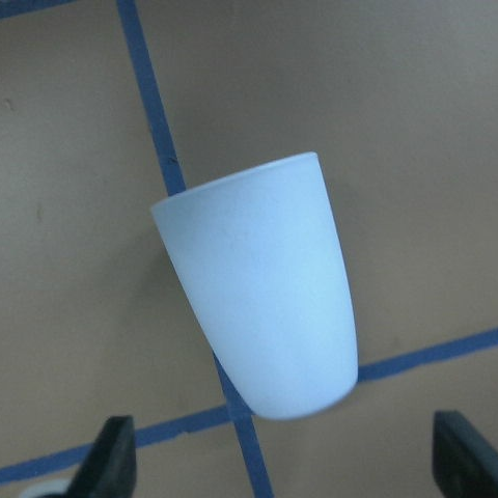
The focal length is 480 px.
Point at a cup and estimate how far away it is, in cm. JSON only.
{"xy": [250, 241], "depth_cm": 19.3}
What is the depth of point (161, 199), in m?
0.253
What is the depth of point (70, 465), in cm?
24.7
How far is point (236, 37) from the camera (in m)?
0.258
